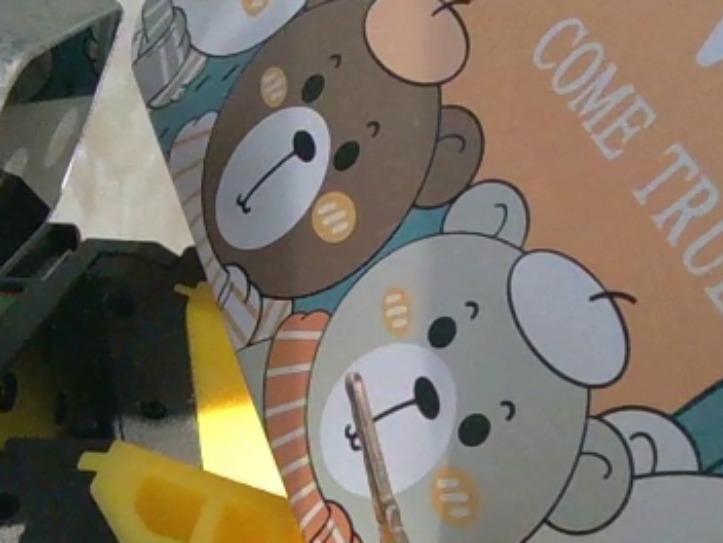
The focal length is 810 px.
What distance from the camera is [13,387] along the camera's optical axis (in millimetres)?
134

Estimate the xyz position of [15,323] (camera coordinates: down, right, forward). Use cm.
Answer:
(0.9, -6.1, 14.4)

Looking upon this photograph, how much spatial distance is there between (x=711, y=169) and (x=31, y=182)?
9.0 centimetres

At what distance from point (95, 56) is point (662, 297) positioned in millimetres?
84

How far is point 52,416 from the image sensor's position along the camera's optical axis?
146mm

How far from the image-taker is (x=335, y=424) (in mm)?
113

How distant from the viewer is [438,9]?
0.383ft

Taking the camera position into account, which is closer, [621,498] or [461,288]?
[621,498]

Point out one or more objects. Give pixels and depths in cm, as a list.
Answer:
- key (376, 484): 10.1 cm

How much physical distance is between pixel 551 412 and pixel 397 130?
0.157 feet

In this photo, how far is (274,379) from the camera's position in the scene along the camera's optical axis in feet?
0.405

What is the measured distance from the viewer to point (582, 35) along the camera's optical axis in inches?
3.93

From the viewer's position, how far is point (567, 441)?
3.58 inches

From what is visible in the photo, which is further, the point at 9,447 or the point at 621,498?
the point at 9,447

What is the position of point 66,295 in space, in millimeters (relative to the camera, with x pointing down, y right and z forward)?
(5, -55, 154)

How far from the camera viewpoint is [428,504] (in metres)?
0.101

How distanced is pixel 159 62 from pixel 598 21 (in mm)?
95

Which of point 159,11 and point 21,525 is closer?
point 21,525
